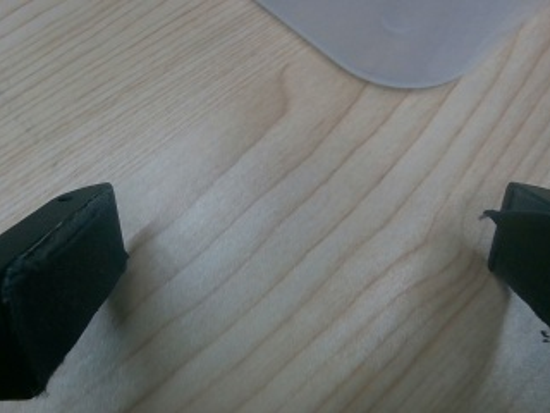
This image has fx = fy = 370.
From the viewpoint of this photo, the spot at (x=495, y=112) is 11.5 centimetres away.
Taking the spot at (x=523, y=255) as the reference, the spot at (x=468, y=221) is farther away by 2.6 centimetres.
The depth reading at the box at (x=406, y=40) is 12.3 centimetres.
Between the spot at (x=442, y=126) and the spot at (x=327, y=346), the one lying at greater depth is the spot at (x=442, y=126).
